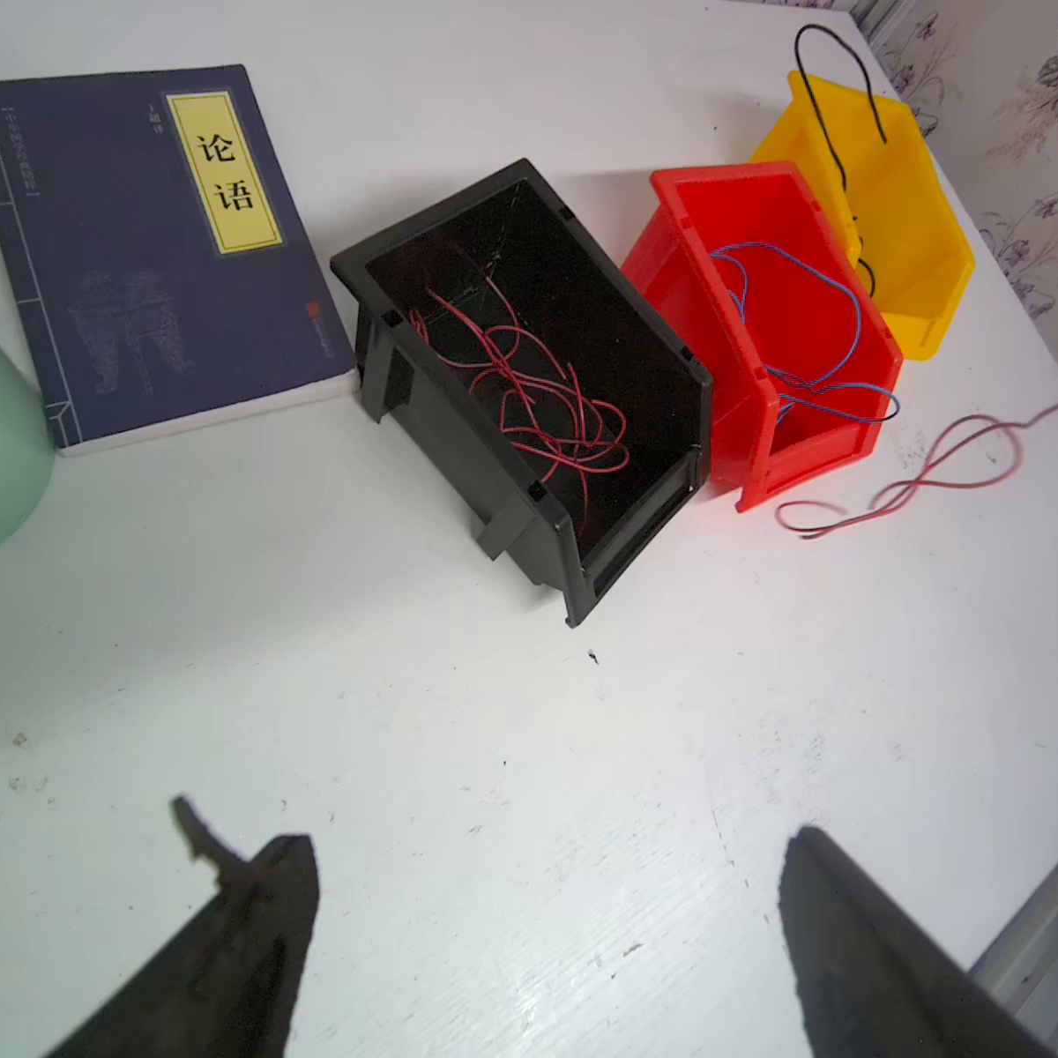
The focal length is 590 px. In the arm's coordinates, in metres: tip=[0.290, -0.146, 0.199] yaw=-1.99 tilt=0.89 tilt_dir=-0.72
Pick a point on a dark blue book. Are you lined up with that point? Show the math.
Dark blue book: at (183, 328)
Where the gripper would land if lowered vertically: (401, 799)
Error right in the image ≈ -0.121 m
Error up in the image ≈ 0.192 m
Image right, in the arm's axes = (cos(yaw), sin(yaw)) = (cos(-1.99), sin(-1.99)) = (-0.407, -0.913)
Image up, in the arm's axes = (-sin(yaw), cos(yaw)) = (0.913, -0.407)
Move = error right × image right + error up × image up = -0.121 × (-0.407, -0.913) + 0.192 × (0.913, -0.407) = (0.225, 0.032) m
New position = tip + move = (0.290, -0.146) + (0.225, 0.032) = (0.515, -0.114) m
Length of the move = √(0.225² + 0.032²) = 0.227 m
Lined up (within 0.02 m)? 0.227 ≥ 0.02, so no
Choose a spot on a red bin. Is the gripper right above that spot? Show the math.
Red bin: at (724, 204)
Where the gripper would land if lowered vertically: (401, 799)
Error right in the image ≈ 0.160 m
Error up in the image ≈ 0.319 m
Image right, in the arm's axes = (cos(yaw), sin(yaw)) = (cos(-1.99), sin(-1.99)) = (-0.407, -0.913)
Image up, in the arm's axes = (-sin(yaw), cos(yaw)) = (0.913, -0.407)
Move = error right × image right + error up × image up = 0.160 × (-0.407, -0.913) + 0.319 × (0.913, -0.407) = (0.226, -0.276) m
New position = tip + move = (0.290, -0.146) + (0.226, -0.276) = (0.516, -0.422) m
Length of the move = √(0.226² + (-0.276)²) = 0.357 m
Lined up (within 0.02 m)? 0.357 ≥ 0.02, so no
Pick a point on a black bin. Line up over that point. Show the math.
Black bin: at (501, 233)
Where the gripper would land if lowered vertically: (401, 799)
Error right in the image ≈ 0.022 m
Error up in the image ≈ 0.263 m
Image right, in the arm's axes = (cos(yaw), sin(yaw)) = (cos(-1.99), sin(-1.99)) = (-0.407, -0.913)
Image up, in the arm's axes = (-sin(yaw), cos(yaw)) = (0.913, -0.407)
Move = error right × image right + error up × image up = 0.022 × (-0.407, -0.913) + 0.263 × (0.913, -0.407) = (0.231, -0.127) m
New position = tip + move = (0.290, -0.146) + (0.231, -0.127) = (0.521, -0.273) m
Length of the move = √(0.231² + (-0.127)²) = 0.264 m
Lined up to begin with (within 0.02 m)? 0.264 ≥ 0.02, so no
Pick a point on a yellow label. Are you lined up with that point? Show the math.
Yellow label: at (212, 137)
Where the gripper would land if lowered vertically: (401, 799)
Error right in the image ≈ -0.128 m
Error up in the image ≈ 0.302 m
Image right, in the arm's axes = (cos(yaw), sin(yaw)) = (cos(-1.99), sin(-1.99)) = (-0.407, -0.913)
Image up, in the arm's axes = (-sin(yaw), cos(yaw)) = (0.913, -0.407)
Move = error right × image right + error up × image up = -0.128 × (-0.407, -0.913) + 0.302 × (0.913, -0.407) = (0.328, -0.006) m
New position = tip + move = (0.290, -0.146) + (0.328, -0.006) = (0.618, -0.152) m
Length of the move = √(0.328² + (-0.006)²) = 0.328 m
Lined up (within 0.02 m)? 0.328 ≥ 0.02, so no
